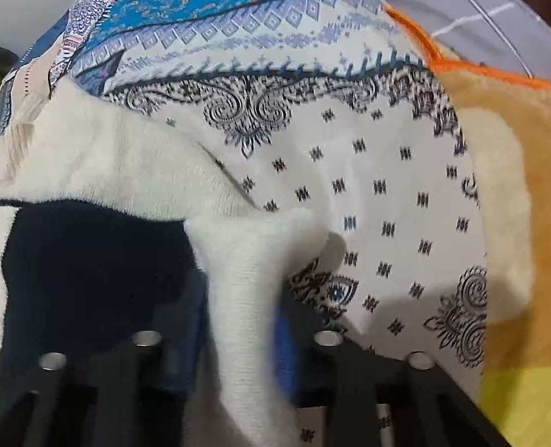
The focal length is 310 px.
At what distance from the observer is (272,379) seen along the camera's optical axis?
9.0 centimetres

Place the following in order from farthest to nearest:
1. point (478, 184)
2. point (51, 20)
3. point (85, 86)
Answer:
1. point (51, 20)
2. point (85, 86)
3. point (478, 184)

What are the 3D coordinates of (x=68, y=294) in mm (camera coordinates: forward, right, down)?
(117, -95, 35)

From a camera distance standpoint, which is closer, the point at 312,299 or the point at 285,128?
the point at 312,299

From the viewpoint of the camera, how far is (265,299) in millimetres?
101

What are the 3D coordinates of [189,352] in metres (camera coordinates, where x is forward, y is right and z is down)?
(0.075, -0.022, 0.035)

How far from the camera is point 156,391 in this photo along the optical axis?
6.3 centimetres

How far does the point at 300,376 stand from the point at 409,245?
3.41 inches

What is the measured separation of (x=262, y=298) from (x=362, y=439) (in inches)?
2.34

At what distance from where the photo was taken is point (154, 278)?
0.123 metres

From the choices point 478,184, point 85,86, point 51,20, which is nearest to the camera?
point 478,184

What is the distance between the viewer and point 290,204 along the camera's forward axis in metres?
0.147

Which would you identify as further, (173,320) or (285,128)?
(285,128)

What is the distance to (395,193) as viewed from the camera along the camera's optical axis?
140 millimetres

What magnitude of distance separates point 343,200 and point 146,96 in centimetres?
12.8

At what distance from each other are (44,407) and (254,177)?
13.1cm

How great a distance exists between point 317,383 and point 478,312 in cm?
9.5

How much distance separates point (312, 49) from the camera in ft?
0.590

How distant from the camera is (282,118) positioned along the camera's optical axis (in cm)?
16.0

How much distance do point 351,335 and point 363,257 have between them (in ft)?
0.117

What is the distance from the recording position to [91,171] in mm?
138

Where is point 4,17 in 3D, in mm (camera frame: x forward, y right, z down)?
(777, -1270, -1000)

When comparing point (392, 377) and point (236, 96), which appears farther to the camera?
point (236, 96)
